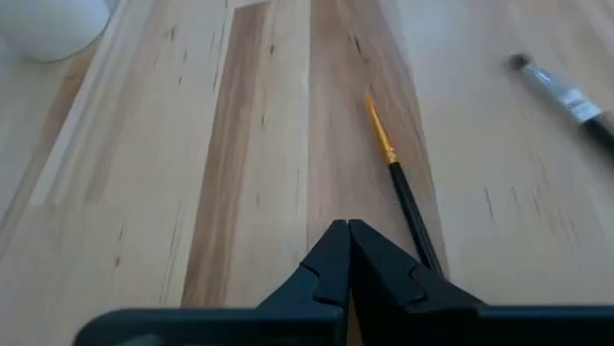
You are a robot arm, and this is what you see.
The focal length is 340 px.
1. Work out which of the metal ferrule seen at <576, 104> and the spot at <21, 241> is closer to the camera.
The metal ferrule seen at <576, 104>, it seems.
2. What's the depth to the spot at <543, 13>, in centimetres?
The spot at <543, 13> sits about 12.4 centimetres away.
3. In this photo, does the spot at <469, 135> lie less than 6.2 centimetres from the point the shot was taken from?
no
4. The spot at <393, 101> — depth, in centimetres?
Its depth is about 12.3 centimetres.
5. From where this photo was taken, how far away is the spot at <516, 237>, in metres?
Approximately 0.093 metres.
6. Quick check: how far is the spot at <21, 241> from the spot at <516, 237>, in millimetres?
About 172 millimetres.
